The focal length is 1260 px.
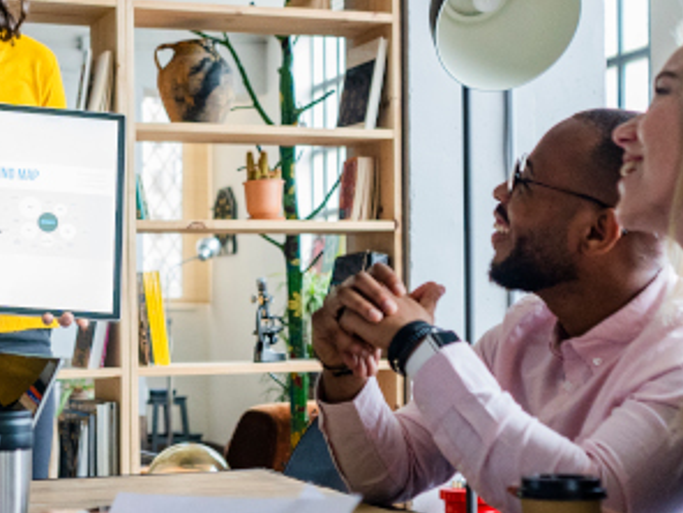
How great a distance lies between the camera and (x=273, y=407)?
434 cm

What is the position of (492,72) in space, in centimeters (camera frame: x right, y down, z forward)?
(29, -37, 263)

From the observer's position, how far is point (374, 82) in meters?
4.06

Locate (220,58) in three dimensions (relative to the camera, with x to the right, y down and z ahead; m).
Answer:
(-0.41, -0.66, 4.23)

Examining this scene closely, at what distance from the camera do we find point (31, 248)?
7.33ft

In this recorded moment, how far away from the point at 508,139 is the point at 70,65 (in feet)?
23.5

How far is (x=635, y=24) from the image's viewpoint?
633 cm

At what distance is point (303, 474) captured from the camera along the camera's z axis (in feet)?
7.11

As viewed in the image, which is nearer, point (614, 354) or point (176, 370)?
point (614, 354)

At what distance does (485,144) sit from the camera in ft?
13.4

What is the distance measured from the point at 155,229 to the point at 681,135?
2802 mm

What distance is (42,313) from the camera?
221cm

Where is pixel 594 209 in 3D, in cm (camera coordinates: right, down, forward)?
(38, -7, 202)

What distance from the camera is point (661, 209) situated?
1537 millimetres

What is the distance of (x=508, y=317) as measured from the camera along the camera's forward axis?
7.23 feet

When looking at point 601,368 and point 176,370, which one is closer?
point 601,368

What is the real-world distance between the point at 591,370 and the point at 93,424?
8.55ft

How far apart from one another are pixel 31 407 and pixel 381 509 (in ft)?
1.83

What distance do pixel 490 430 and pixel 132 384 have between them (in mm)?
2433

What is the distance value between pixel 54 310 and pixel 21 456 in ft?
3.08
